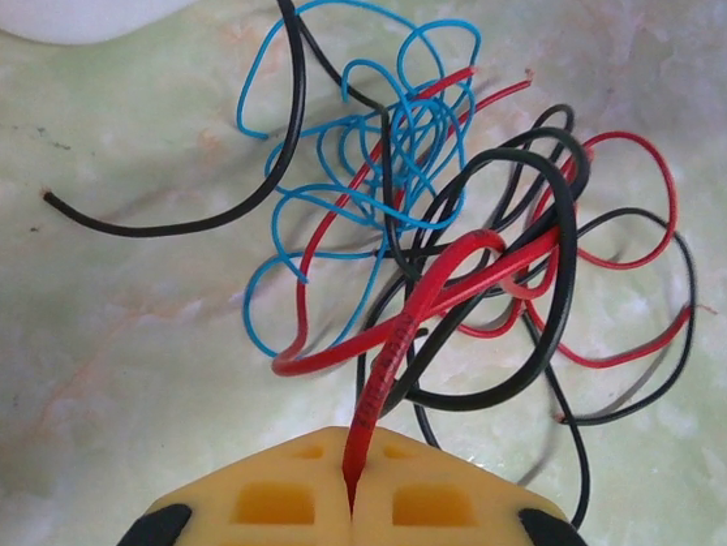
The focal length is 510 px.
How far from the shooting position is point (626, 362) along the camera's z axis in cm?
24.4

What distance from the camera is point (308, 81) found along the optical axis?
21.0 centimetres

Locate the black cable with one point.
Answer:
(287,149)

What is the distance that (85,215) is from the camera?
16.5 centimetres

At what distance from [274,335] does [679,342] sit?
207 millimetres

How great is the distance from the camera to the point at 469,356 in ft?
0.693

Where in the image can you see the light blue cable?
[360,146]

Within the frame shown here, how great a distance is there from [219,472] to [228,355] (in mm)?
103

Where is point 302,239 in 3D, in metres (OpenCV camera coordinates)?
(-0.023, -0.013, 0.194)

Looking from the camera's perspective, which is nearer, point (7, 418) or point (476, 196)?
point (7, 418)

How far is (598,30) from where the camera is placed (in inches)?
11.56

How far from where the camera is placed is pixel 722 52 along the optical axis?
1.111 feet

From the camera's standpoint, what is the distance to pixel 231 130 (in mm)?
192

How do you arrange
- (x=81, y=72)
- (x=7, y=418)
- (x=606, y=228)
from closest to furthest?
(x=7, y=418) → (x=81, y=72) → (x=606, y=228)

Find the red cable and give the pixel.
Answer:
(674,198)

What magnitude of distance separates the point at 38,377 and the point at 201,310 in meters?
0.052

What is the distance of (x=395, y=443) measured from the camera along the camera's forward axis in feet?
0.279

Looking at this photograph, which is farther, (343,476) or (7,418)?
(7,418)

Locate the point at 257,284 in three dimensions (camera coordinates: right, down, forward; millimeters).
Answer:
(-38, 4, 183)

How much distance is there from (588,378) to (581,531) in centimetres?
6.3
